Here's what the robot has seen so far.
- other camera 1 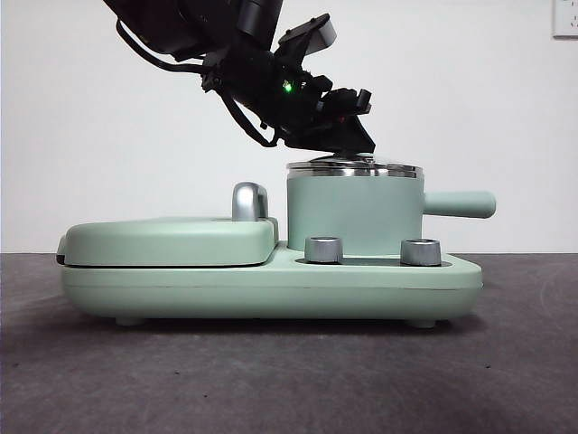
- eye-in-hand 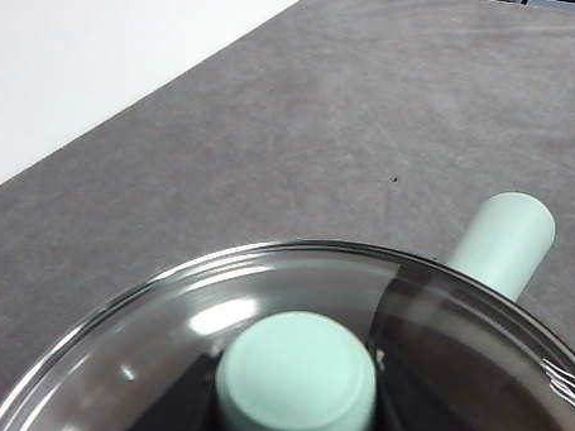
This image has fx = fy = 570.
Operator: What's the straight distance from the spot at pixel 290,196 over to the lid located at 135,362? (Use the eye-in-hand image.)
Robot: 28.6 centimetres
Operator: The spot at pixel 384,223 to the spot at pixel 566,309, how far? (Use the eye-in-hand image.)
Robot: 13.0 centimetres
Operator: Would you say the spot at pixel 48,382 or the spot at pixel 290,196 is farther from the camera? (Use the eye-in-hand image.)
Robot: the spot at pixel 290,196
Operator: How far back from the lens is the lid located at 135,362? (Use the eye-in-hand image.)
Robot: 16.9 centimetres
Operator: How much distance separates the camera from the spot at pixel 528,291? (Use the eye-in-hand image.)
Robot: 35.2 centimetres
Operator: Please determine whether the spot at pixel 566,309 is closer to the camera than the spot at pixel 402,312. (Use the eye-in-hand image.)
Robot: no
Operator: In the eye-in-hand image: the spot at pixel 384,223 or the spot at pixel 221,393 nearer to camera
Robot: the spot at pixel 221,393
